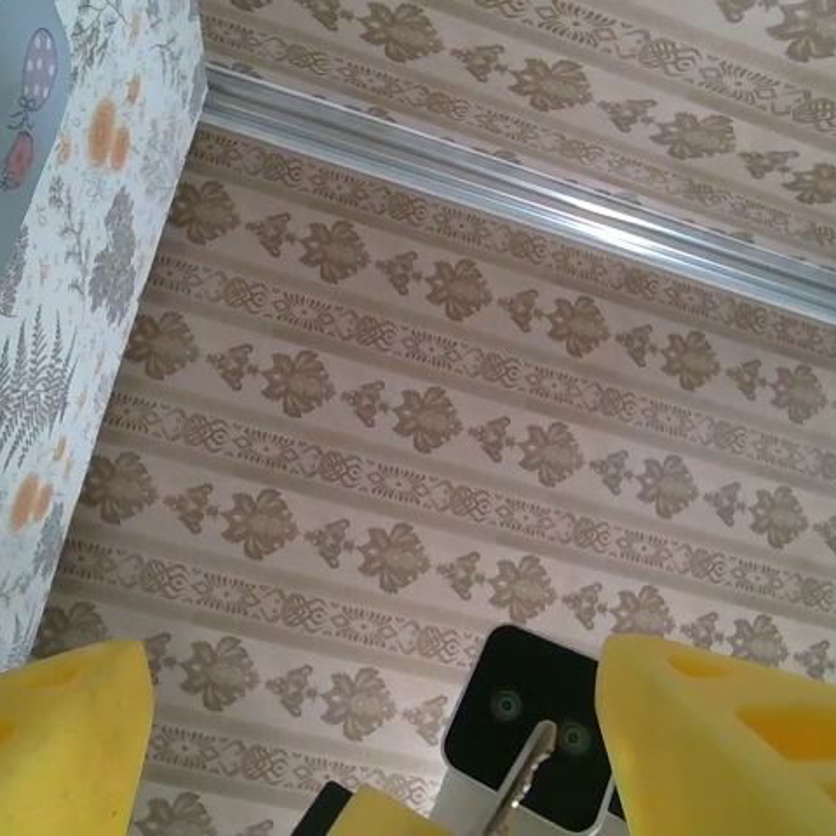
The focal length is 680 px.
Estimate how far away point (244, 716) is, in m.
0.62
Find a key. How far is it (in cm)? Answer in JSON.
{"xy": [530, 767], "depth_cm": 16.6}
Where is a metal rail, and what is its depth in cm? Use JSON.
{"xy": [551, 209], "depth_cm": 71.9}
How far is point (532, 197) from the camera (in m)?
0.71
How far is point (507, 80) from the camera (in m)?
0.58
